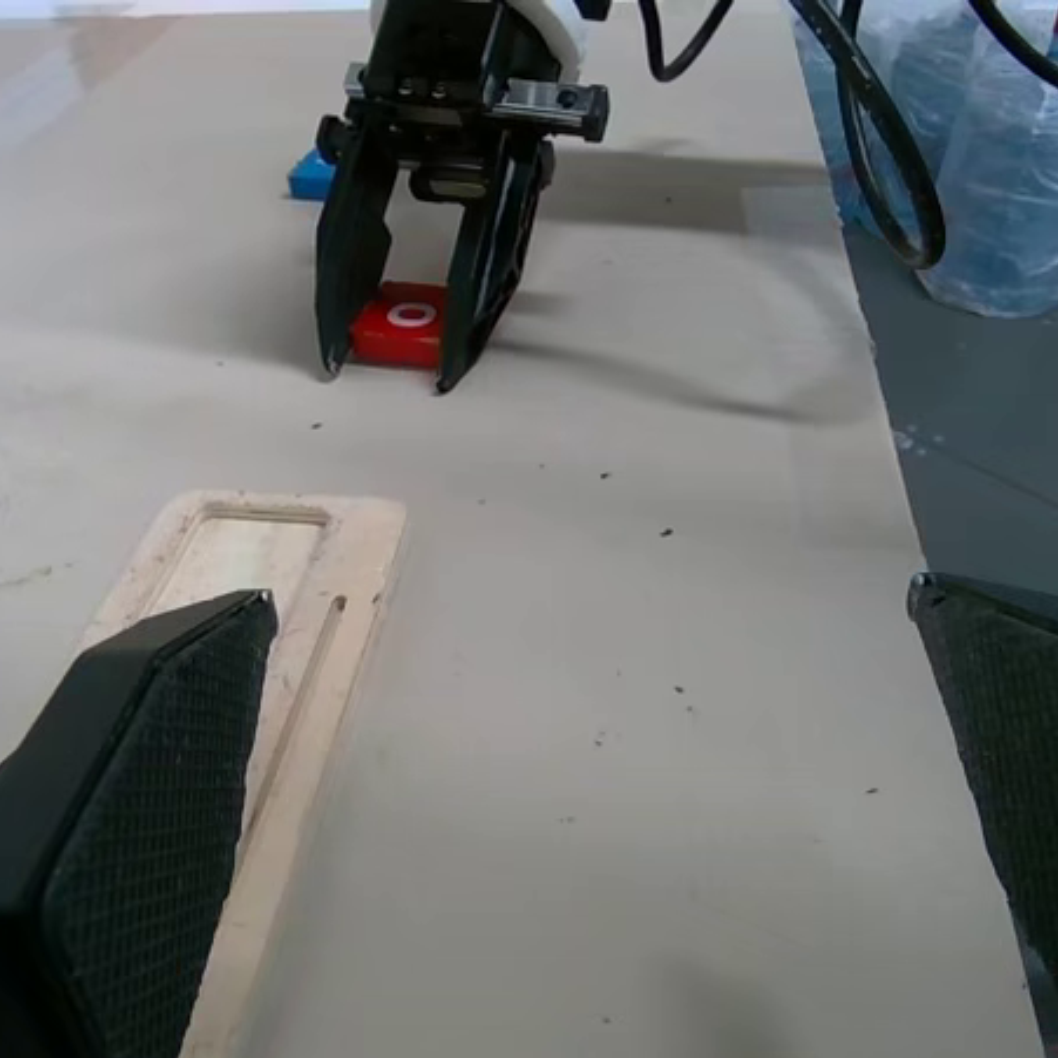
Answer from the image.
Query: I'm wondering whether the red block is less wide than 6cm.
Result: Yep.
